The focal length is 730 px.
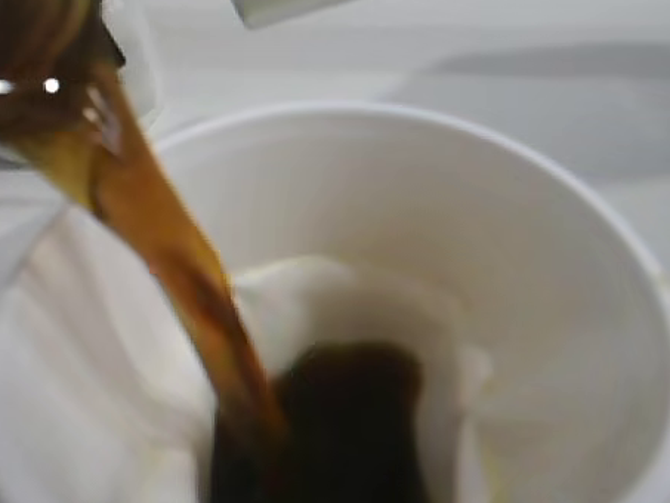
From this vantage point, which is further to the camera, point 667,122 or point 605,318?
point 667,122

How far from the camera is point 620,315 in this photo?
0.277 feet

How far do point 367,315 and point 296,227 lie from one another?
1.9 centimetres

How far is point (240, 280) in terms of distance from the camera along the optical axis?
0.374 feet

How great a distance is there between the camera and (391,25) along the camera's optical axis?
40.0 centimetres

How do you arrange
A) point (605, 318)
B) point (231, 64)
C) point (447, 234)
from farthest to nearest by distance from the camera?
point (231, 64), point (447, 234), point (605, 318)

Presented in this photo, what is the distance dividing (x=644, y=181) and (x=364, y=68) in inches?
5.77

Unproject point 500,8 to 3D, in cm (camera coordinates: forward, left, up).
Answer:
(40.4, -9.1, 13.4)

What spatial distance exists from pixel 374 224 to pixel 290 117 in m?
0.02

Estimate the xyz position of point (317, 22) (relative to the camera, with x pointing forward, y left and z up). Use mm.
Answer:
(410, 10, 130)

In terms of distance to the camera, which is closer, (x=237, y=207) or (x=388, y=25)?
(x=237, y=207)

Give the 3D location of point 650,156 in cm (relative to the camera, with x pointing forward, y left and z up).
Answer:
(29.2, -12.2, 3.7)

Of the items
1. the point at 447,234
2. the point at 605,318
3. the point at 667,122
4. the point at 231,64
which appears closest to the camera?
the point at 605,318

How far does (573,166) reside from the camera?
0.952ft

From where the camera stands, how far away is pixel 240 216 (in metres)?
0.11

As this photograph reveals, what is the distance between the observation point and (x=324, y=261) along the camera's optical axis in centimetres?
11.7

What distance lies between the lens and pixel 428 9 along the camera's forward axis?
410 mm

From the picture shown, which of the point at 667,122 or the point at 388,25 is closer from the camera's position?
the point at 667,122

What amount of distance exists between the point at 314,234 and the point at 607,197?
0.19 meters

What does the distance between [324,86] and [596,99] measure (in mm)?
124

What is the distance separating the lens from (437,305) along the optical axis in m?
0.11

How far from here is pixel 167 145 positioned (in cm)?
9.6

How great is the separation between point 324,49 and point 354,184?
11.56 inches
